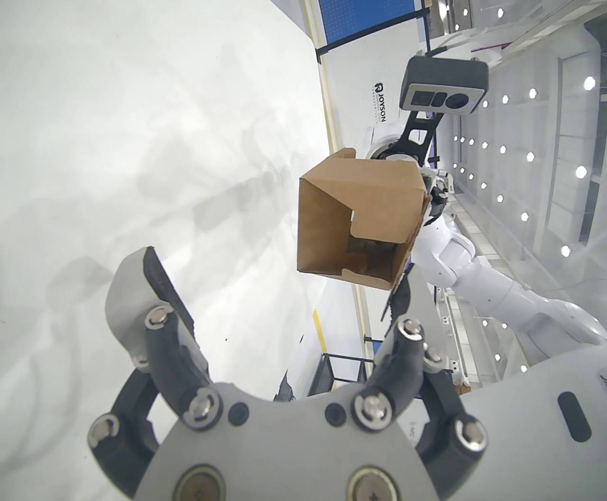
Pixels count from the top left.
(1) Quick check: how far is the carton near 360,203 from the spot at 220,363, in centimeters?
Solution: 22.5 cm
(2) Tell me the distance from the viewpoint to the carton near 360,203. I need it in centimeters.
Solution: 14.1 cm
(3) Give me the depth of the spot at 317,377. I need it in centimeters.
Solution: 203.7 cm
(4) Is the spot at 220,363 less than 39 cm out from the lens?
Solution: yes
